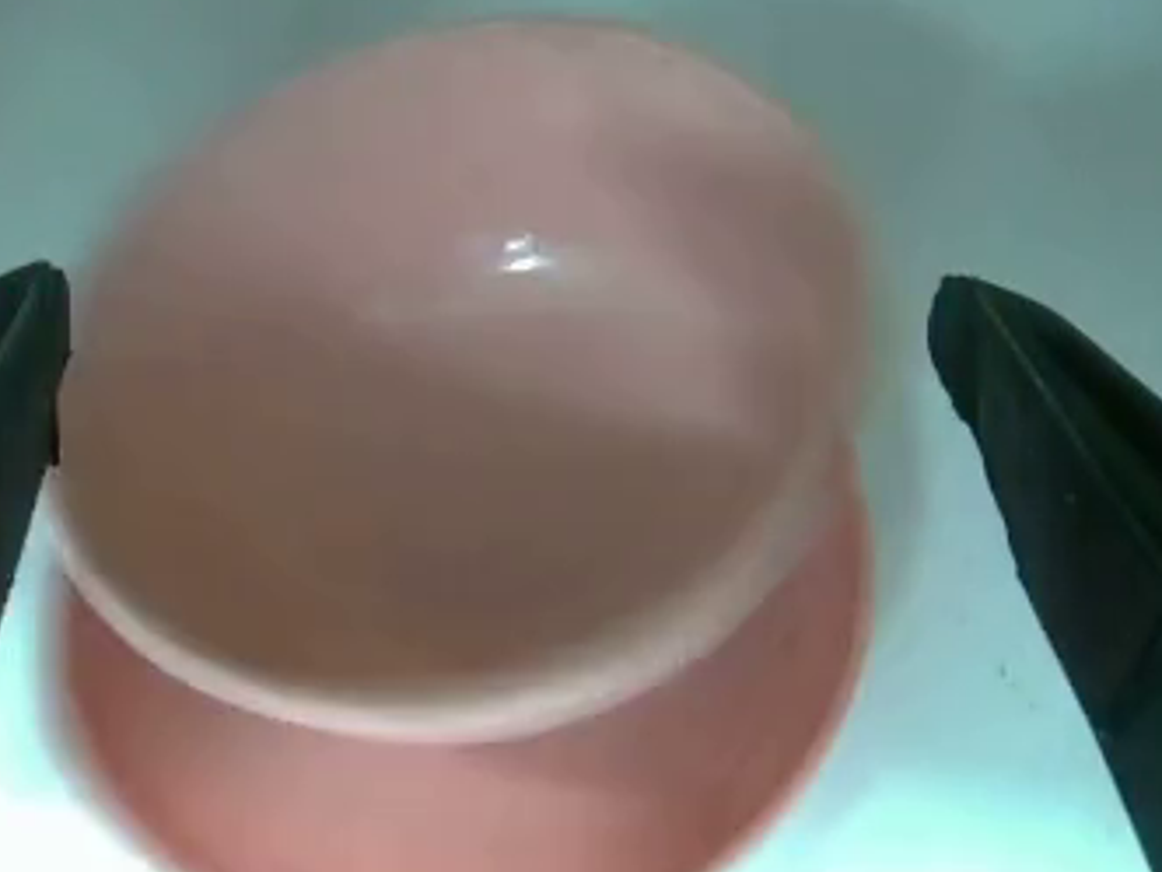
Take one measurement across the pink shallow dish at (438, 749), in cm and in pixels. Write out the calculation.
Physical size ≈ 14.6 cm
Endpoints: (104, 790), (848, 700)
Size in pixels = √((848 − 104)² + (790 − 700)²) = 749 px
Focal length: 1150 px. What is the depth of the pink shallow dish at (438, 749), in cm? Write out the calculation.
Depth = focal length × physical size / size in pixels = 1150 × 14.6 / 749 = 22.4 cm
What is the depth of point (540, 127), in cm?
25.4
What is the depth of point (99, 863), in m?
0.227
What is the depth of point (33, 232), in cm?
35.5
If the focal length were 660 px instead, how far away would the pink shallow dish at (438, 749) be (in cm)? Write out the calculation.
Depth = focal length × physical size / size in pixels = 660 × 14.6 / 749 = 12.9 cm
